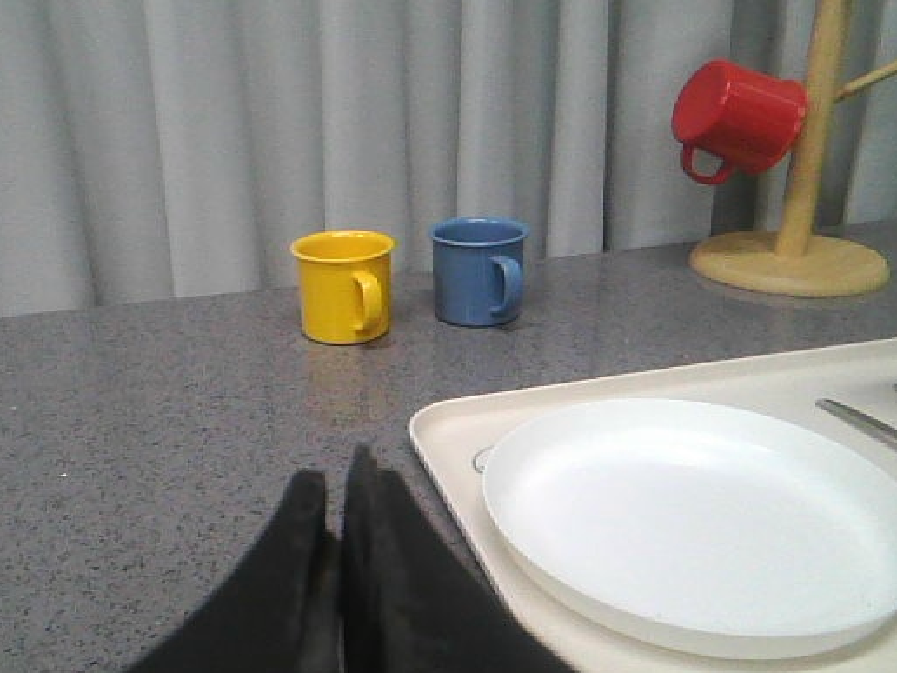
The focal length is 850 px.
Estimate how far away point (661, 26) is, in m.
0.749
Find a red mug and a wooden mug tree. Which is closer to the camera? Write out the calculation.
Red mug: pixel (737, 113), depth ≈ 65.8 cm
Wooden mug tree: pixel (788, 261), depth ≈ 72.9 cm
Compare the depths: 65.8 < 72.9
Closer: red mug
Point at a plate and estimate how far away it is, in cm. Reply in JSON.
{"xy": [715, 531], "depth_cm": 39.6}
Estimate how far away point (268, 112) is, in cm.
72.6
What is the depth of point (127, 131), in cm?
70.5
